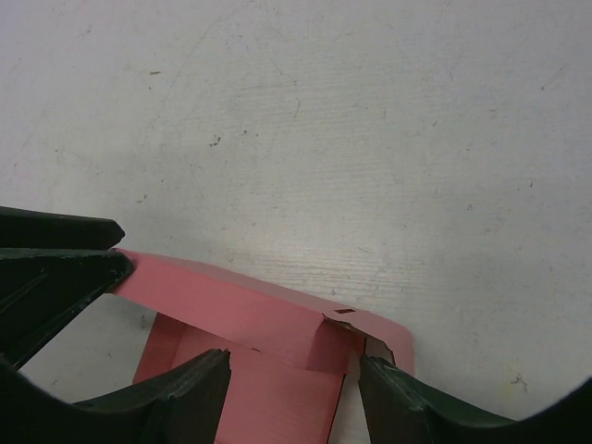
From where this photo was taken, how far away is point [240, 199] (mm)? 267 millimeters or so.
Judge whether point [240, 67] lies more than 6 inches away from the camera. yes
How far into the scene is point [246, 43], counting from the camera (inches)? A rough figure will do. Looks like 12 inches.
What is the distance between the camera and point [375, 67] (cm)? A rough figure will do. It's roughly 26 centimeters from the lens.
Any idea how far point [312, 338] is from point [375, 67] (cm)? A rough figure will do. Around 20 centimeters, point to point.
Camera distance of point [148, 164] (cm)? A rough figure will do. 30 centimeters.
